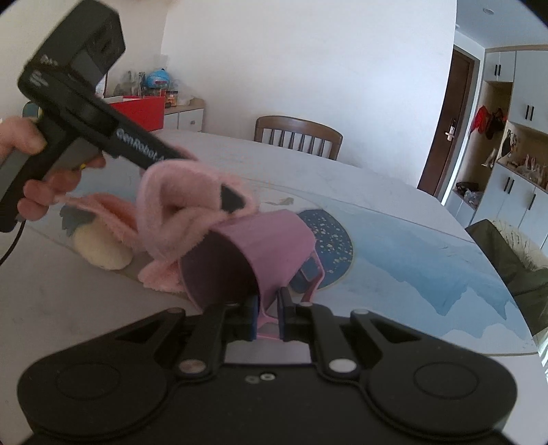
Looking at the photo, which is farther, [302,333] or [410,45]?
[410,45]

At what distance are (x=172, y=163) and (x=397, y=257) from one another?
291mm

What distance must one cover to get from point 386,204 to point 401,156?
0.995 metres

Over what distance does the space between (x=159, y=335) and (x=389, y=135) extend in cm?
142.9

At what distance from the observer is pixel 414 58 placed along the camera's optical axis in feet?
3.054

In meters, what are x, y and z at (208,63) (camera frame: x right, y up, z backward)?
(-0.340, 0.945, -1.147)

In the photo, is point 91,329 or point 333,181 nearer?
point 91,329

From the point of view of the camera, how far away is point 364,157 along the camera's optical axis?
1288 millimetres

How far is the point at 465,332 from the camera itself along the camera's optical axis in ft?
0.654

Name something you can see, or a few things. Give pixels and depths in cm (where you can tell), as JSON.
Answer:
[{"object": "tipped pink cup", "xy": [260, 253]}, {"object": "table", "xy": [394, 192], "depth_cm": 54.5}]

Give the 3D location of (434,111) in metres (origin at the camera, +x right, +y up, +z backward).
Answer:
(0.891, 0.668, -1.054)

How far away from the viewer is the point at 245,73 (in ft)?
3.793

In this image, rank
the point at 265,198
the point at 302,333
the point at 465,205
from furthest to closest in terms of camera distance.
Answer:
the point at 465,205
the point at 265,198
the point at 302,333

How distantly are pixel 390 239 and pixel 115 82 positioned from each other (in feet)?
4.241

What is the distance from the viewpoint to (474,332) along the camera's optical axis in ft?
0.651

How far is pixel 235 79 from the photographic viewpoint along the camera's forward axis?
3.880 ft

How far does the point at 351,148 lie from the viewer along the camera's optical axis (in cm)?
127.4

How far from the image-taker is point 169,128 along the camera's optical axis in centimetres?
100.6
